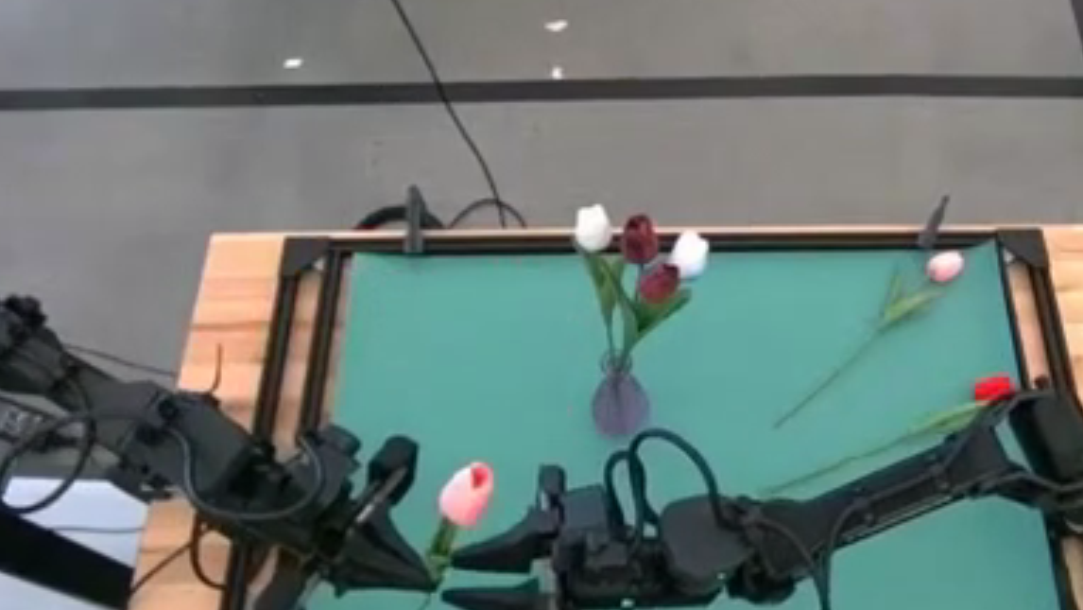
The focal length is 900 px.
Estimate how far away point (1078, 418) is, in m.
0.696
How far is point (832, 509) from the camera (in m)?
0.700
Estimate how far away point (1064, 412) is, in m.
0.697
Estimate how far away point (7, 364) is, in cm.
73.1
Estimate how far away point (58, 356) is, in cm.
73.4
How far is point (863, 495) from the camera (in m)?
0.693
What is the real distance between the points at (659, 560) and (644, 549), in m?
0.014
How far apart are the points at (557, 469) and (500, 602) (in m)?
0.120
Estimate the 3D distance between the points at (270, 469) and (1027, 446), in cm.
59.2
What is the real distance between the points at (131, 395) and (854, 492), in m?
0.572
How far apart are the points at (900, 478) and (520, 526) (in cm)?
29.2
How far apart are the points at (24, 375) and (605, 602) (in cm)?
50.4
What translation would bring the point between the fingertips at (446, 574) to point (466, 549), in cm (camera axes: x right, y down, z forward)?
1.2, -1.7, 1.1
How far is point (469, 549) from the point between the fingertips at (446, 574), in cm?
2.5
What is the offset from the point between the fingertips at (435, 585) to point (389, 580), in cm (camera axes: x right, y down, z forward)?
-3.3, -0.6, -0.7
